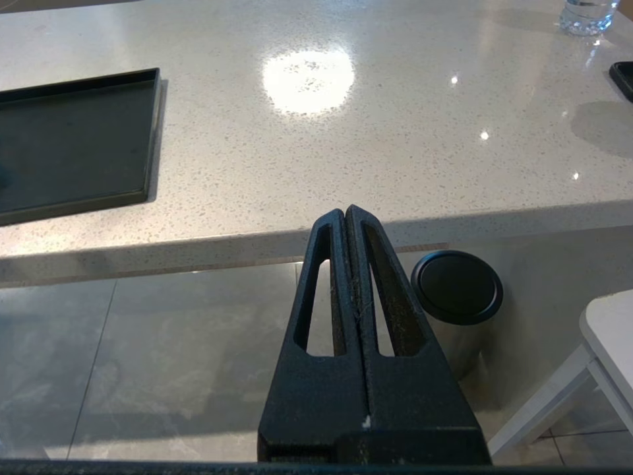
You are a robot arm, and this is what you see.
distance camera the spot at pixel 409,224
38.9 cm
Looking at this photo, what's the depth of the spot at pixel 51,346?
123.1 cm
How far would I have to move to get from the spot at pixel 261,196 to the spot at pixel 146,427 in a straight line?
92.7 cm
Okay, the spot at pixel 575,75 versus the spot at pixel 146,241: which one's closer to the camera?
The spot at pixel 146,241
